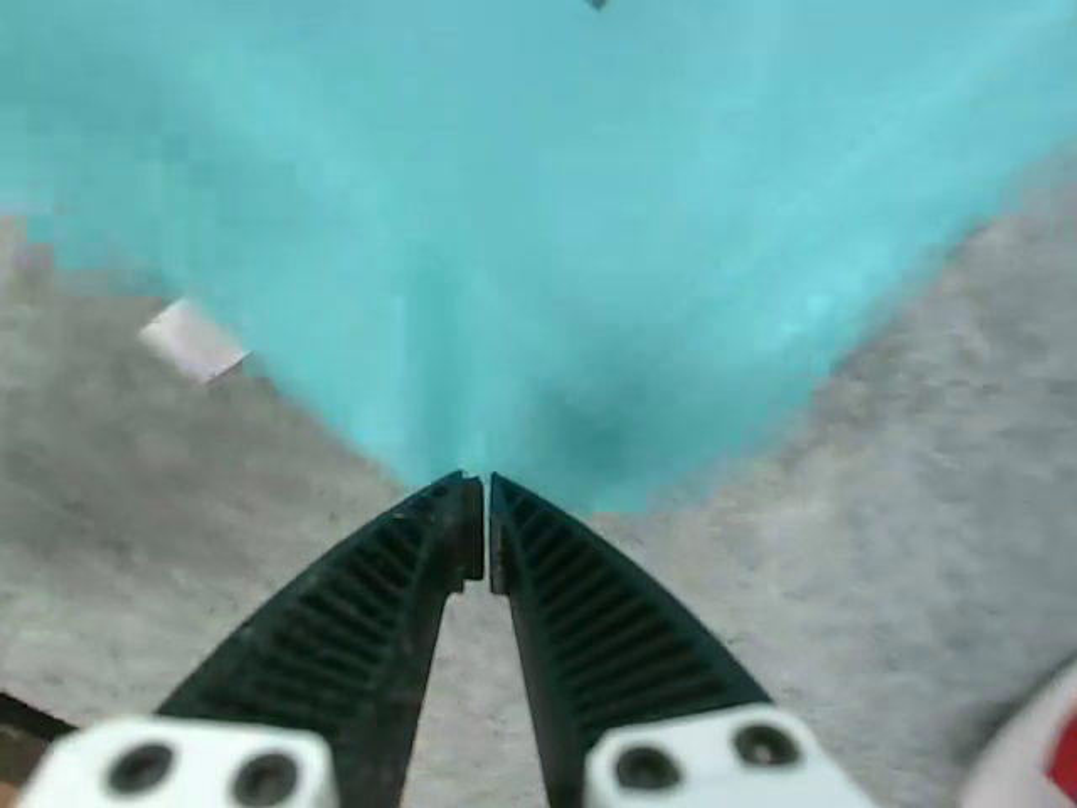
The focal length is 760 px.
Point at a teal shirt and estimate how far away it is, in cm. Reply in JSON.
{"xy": [556, 219], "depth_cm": 13.6}
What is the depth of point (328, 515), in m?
0.180
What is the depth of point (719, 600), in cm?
18.7
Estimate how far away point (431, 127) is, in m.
0.129
